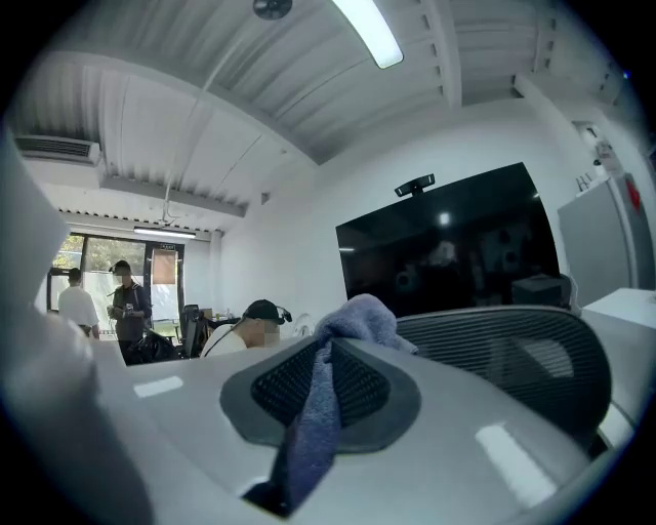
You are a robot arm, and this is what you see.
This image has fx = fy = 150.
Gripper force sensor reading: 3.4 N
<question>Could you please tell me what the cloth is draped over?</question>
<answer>The cloth is draped over a dark object with a mesh-like centre on the table.</answer>
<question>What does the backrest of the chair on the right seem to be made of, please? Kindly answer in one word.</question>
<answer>Mesh</answer>
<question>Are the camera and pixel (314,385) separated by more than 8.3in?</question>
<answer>No</answer>
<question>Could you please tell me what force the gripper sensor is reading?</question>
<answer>The gripper force sensor is reading 3.4 N.</answer>
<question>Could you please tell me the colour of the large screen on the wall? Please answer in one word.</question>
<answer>Black</answer>
